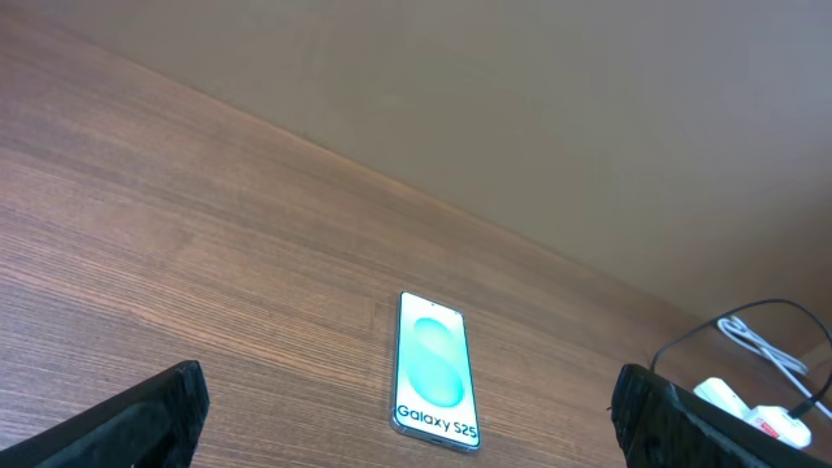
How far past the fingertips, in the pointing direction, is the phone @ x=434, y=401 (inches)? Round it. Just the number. 6
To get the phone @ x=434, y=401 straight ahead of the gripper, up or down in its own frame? down
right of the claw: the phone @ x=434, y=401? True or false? true
